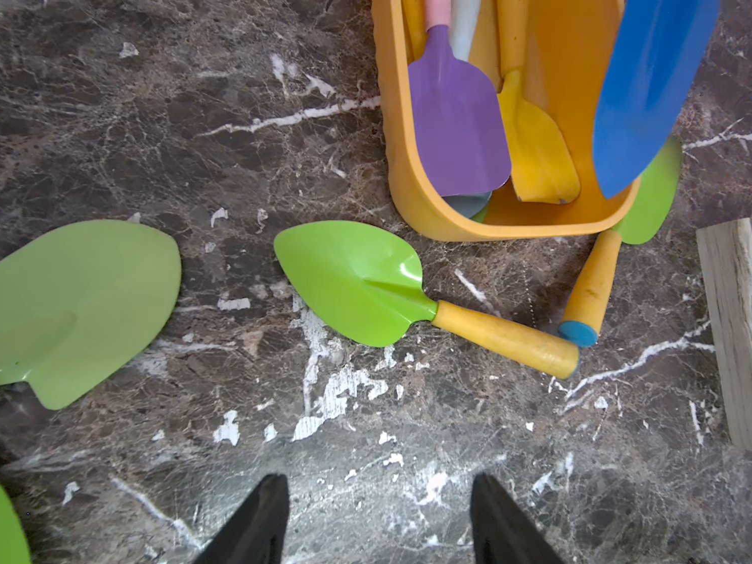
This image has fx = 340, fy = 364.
Going 30 cm along the direction the fingers point: short of the purple shovel still?
a. Yes b. No
Answer: b
Find the gripper-frame vertical offset from the pointing axis to the purple shovel.
a. up by 8 cm b. down by 8 cm
Answer: a
Where's the purple shovel relative to the claw, left or right?
a. right b. left
Answer: a
How far away does the storage box located at (569, 55) sit from the point where this was shot?
a. 24 cm b. 11 cm c. 53 cm
Answer: a
